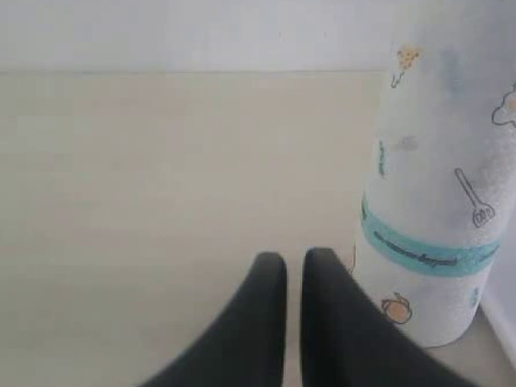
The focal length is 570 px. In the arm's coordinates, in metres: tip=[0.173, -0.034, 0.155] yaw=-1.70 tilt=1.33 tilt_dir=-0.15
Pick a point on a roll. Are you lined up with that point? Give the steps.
Roll: at (471, 133)
Going straight down, the gripper lands: below the picture
Error right in the picture ~ 0.081 m
Error up in the picture ~ 0.142 m
Picture right, in the arm's axes = (cos(yaw), sin(yaw)) = (cos(-1.70), sin(-1.70)) = (-0.129, -0.992)
Picture up, in the arm's axes = (-sin(yaw), cos(yaw)) = (0.992, -0.129)
Move = error right * picture right + error up * picture up = 0.081 * (-0.129, -0.992) + 0.142 * (0.992, -0.129) = (0.130, -0.099) m
Target = tip + move = (0.173, -0.034) + (0.130, -0.099) = (0.303, -0.133) m
Length of the move = sqrt(0.130**2 + (-0.099)**2) = 0.163 m
Lined up (within 0.02 m)? 0.163 >= 0.02, so no
